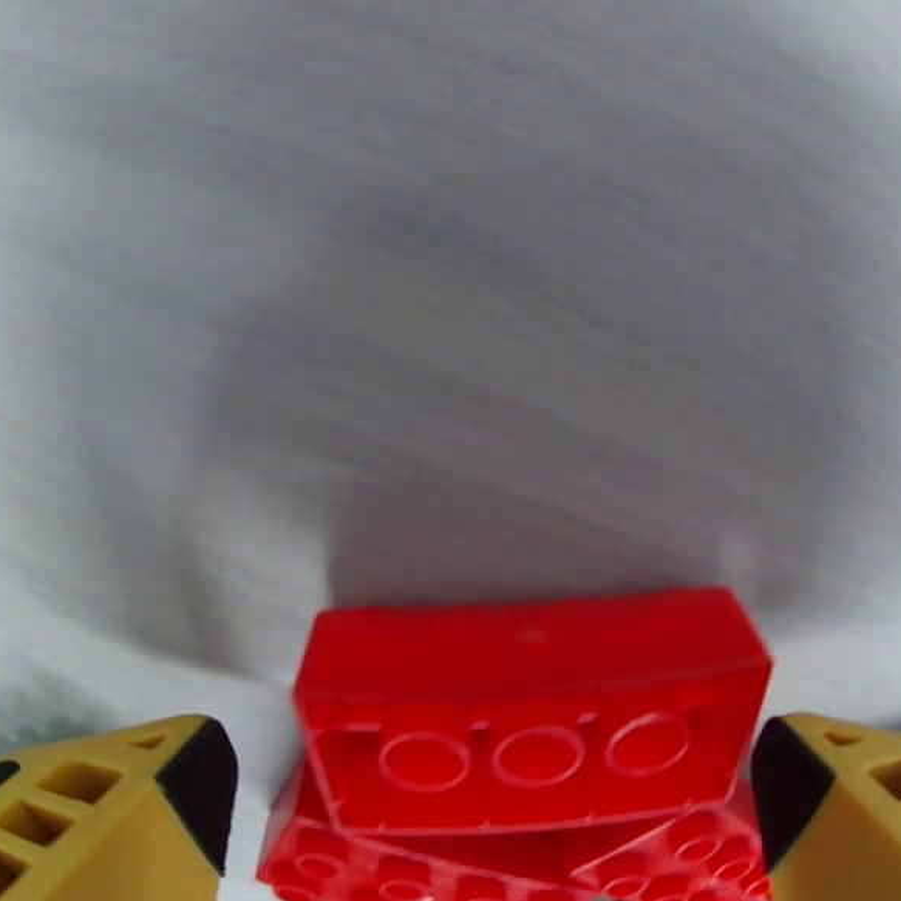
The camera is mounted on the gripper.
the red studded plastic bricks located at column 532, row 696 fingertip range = 23 mm.
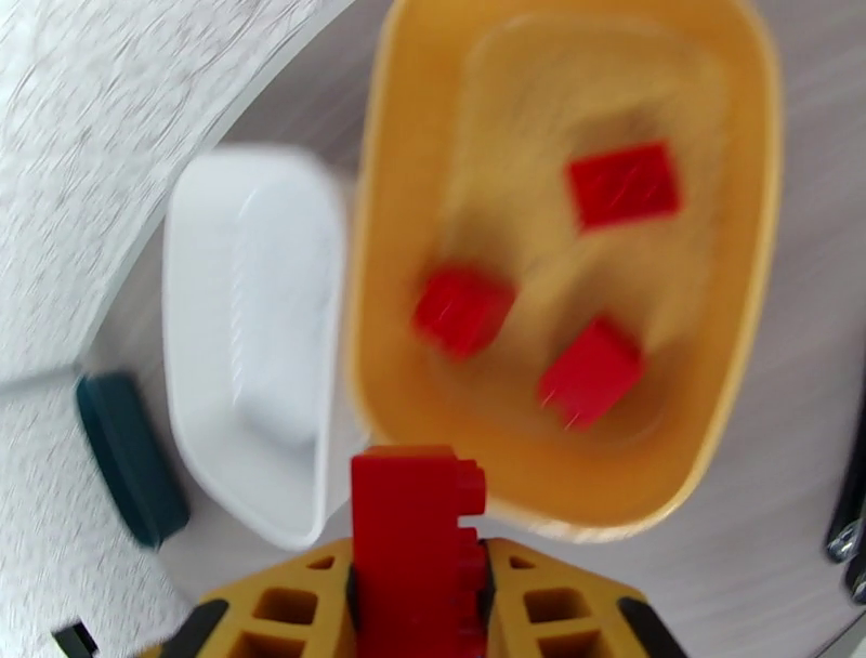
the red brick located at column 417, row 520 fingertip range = 23 mm.
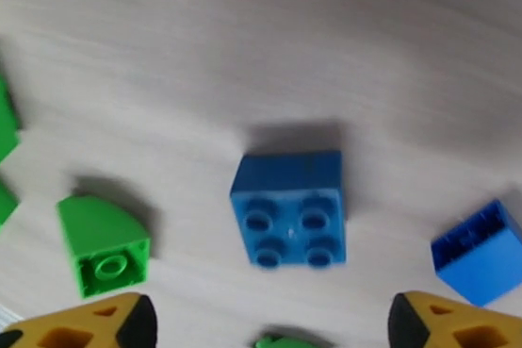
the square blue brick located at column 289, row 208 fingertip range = 31 mm.
